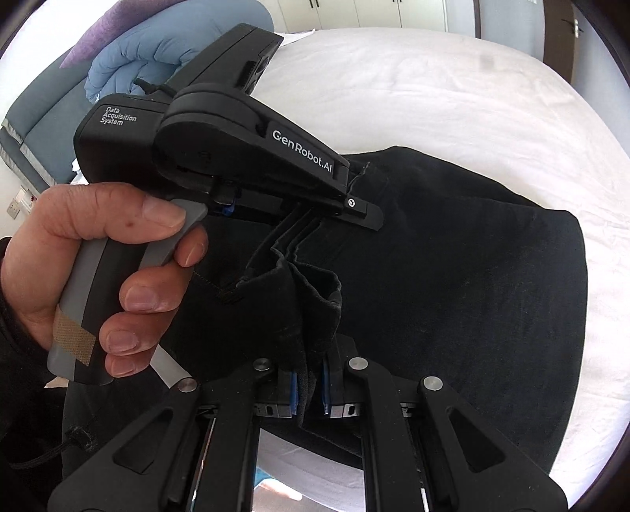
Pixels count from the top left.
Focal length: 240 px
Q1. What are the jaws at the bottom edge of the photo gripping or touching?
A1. Black fabric

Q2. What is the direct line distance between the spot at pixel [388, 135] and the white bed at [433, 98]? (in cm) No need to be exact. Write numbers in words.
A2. Eighteen centimetres.

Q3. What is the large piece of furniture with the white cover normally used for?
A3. Sleeping or resting

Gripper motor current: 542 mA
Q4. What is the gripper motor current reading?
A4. 542 mA

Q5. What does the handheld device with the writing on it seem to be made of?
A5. Its body seems to be made mostly of hard plastic.

